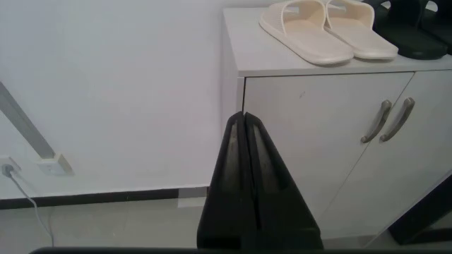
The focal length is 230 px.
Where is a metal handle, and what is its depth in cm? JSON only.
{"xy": [408, 103], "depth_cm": 31.8}
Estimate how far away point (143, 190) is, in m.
0.810
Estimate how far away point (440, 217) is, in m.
0.617
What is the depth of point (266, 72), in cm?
26.2
